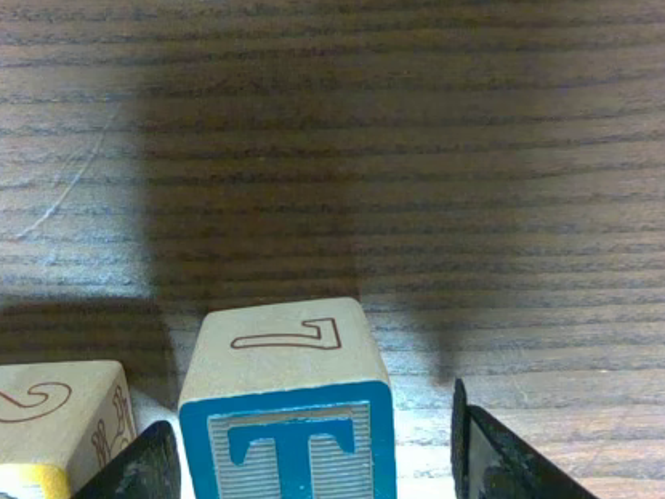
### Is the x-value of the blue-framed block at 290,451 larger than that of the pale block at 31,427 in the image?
Yes

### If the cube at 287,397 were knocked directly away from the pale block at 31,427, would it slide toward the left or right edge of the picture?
Right

